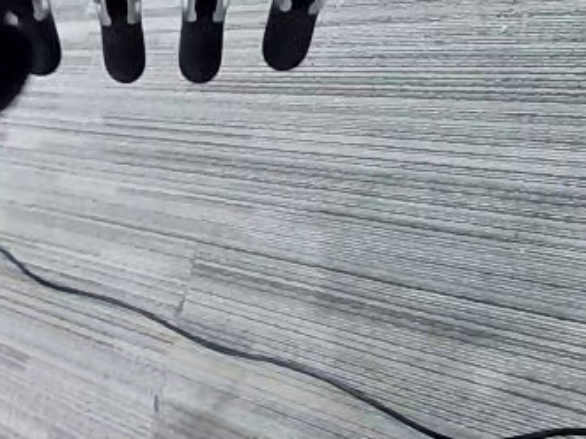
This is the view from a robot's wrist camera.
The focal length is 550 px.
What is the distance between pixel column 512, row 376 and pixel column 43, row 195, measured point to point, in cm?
57.2 cm
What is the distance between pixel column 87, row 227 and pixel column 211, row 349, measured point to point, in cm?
23.1 cm
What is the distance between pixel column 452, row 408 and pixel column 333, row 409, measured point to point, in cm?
10.0 cm
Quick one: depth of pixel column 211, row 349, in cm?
58.6 cm
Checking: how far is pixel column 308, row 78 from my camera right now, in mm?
623 mm
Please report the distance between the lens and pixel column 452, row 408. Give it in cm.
51.2 cm
